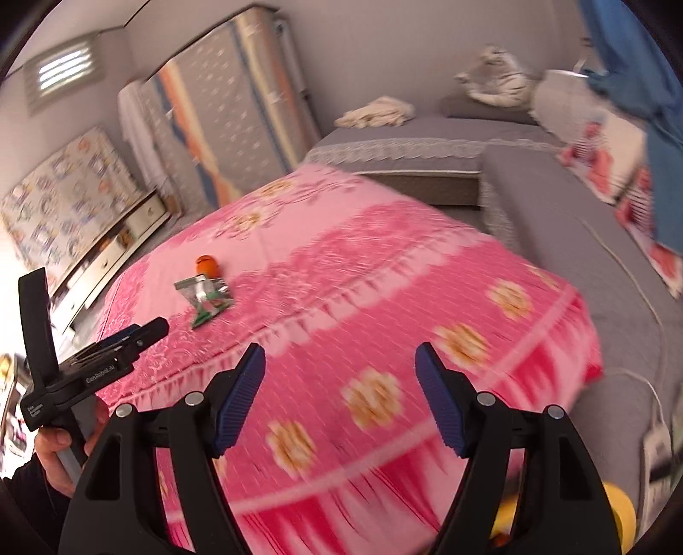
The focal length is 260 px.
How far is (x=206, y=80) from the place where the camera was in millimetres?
1428

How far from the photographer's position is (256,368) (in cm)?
10.4

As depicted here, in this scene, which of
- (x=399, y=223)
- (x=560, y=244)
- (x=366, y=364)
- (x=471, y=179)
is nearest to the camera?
(x=366, y=364)

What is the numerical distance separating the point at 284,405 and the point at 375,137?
1.407 meters

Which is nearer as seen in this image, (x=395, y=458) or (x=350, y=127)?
(x=395, y=458)

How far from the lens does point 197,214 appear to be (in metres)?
2.366

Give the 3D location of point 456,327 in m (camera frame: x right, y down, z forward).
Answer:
(0.106, 0.046, 0.222)

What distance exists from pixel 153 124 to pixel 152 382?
2777 millimetres

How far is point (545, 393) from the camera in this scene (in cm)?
16.9

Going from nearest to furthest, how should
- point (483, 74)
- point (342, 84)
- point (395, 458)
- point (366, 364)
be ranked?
point (395, 458) → point (366, 364) → point (483, 74) → point (342, 84)

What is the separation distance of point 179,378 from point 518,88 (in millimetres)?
2231

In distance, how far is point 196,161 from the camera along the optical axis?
2.002m

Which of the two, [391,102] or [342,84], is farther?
[342,84]

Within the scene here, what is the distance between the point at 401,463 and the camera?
0.511ft

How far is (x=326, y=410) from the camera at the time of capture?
196 millimetres

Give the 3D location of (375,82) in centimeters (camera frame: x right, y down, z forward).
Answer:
(26.6, -156.5, 166.5)

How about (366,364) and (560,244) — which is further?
(560,244)

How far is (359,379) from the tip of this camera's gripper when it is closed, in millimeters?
98

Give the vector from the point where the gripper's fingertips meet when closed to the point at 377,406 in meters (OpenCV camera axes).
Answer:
(0.027, 0.066, 0.060)

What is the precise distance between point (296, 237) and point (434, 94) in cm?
197.8

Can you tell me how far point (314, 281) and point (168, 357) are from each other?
234 mm

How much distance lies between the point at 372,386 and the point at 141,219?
3.109m

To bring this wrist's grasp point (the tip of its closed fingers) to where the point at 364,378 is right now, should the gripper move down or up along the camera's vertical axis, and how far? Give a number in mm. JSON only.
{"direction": "down", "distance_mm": 49}

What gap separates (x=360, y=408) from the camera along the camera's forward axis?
19.2 centimetres

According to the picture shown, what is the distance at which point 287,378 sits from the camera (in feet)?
0.758

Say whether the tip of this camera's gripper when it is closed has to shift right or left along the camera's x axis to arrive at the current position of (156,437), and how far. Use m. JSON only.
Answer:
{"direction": "left", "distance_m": 0.062}

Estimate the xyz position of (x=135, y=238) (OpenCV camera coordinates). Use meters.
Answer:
(-2.247, -0.426, 2.179)
